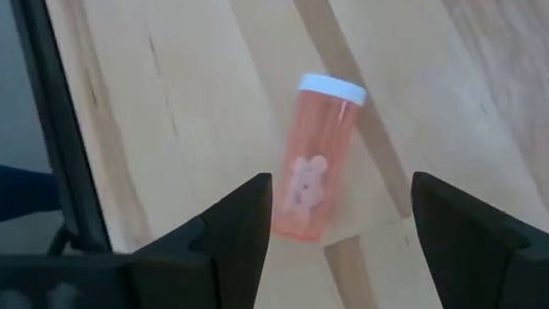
In the image, is the orange medicine bottle down or up with respect to the white cap @ (x=333, y=90)? Answer: down
Would the gripper's fingertips be past the white cap @ (x=333, y=90) after a 8.2 centimeters push forward? Answer: Yes
